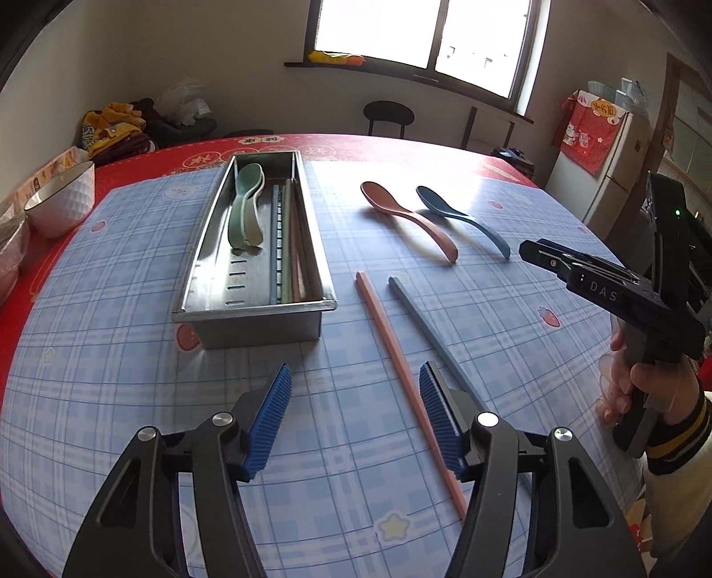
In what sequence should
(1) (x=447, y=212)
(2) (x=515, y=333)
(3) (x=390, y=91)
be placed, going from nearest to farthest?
1. (2) (x=515, y=333)
2. (1) (x=447, y=212)
3. (3) (x=390, y=91)

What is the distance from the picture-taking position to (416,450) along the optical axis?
13.6cm

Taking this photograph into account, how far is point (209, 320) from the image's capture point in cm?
13.4

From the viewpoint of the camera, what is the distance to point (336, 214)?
29.7 centimetres

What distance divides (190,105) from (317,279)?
108.0cm

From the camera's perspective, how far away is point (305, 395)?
0.153 meters

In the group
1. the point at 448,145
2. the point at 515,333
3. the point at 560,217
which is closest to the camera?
the point at 515,333

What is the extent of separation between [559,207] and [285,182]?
608mm

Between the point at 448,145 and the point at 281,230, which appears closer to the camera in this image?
the point at 281,230

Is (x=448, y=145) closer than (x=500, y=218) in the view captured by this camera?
No

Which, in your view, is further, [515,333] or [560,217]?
[560,217]

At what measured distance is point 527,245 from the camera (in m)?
0.195

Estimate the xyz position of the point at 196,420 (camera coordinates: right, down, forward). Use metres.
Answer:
(-0.092, 0.073, 0.128)

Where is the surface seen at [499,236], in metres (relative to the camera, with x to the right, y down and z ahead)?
(0.173, -0.071, 0.288)

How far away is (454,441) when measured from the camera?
0.232 feet

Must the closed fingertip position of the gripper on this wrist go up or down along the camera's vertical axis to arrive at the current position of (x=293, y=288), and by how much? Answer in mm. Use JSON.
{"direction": "up", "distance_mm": 41}

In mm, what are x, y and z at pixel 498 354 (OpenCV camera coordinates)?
(113, 46, 191)

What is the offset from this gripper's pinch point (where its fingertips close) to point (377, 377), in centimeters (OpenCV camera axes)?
(1.5, 1.7, 3.8)

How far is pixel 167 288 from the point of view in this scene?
192 mm

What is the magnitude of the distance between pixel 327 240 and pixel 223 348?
144 millimetres

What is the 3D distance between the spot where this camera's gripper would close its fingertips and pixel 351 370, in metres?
0.040

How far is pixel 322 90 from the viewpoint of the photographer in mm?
996

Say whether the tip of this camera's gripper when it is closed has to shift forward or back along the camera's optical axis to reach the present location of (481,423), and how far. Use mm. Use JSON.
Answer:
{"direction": "back", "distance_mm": 60}

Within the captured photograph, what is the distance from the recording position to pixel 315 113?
107.0 cm

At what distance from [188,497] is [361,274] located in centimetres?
20.1

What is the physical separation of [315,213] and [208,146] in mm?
383

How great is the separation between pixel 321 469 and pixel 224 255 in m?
0.192
